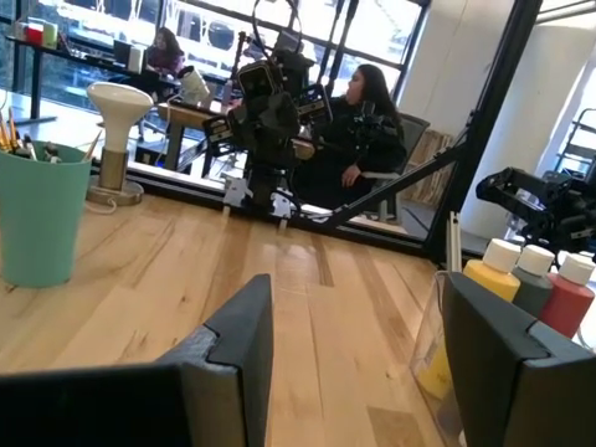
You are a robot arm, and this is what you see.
### how far away is the table at (203, 279) from the camera in this shot
51cm

### how far away is the surface at (474, 55) from the camera in this shot
398cm

### how far away is the surface at (70, 65) from the camera in this shot
391cm

### how far away is the surface at (575, 42) from the camera in this shot
371cm

